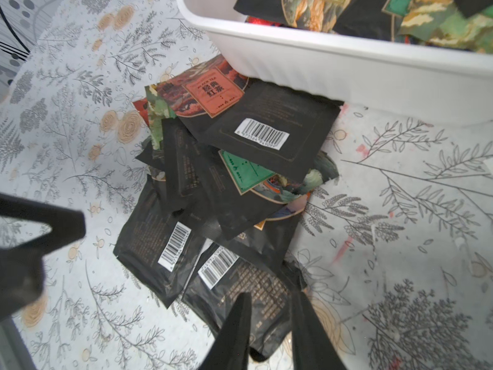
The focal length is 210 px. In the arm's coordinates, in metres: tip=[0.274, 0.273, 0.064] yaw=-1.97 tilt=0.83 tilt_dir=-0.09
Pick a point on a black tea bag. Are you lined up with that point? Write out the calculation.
Black tea bag: pixel (274, 127)
Where the gripper would land if lowered straight down: (295, 288)
Gap right in the picture ~ -0.005 m
Gap up in the picture ~ 0.100 m
Picture right, in the arm's axes = (cos(yaw), sin(yaw)) = (cos(-1.97), sin(-1.97)) = (-0.389, -0.921)
Picture up, in the arm's axes = (-sin(yaw), cos(yaw)) = (0.921, -0.389)
Move = gap right * picture right + gap up * picture up = -0.005 * (-0.389, -0.921) + 0.100 * (0.921, -0.389) = (0.094, -0.034) m
New position = tip + move = (0.274, 0.273) + (0.094, -0.034) = (0.368, 0.239) m
Length of the move = sqrt(0.094**2 + (-0.034)**2) = 0.100 m
Lined up (within 0.02 m)? 0.100 >= 0.02, so no
